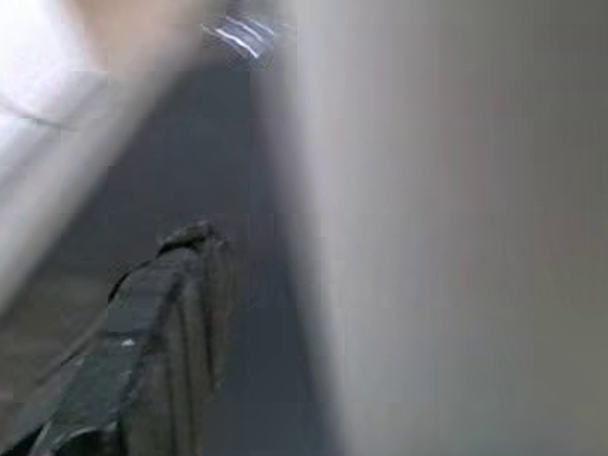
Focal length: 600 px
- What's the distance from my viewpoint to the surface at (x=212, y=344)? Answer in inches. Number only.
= 3.5
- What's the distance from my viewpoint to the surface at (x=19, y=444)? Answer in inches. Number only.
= 2.6
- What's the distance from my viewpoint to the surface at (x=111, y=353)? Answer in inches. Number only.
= 2.8
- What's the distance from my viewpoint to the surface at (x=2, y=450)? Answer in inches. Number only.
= 2.6
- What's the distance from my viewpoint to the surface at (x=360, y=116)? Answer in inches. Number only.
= 1.9
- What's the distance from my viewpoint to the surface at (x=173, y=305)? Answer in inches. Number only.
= 3.1
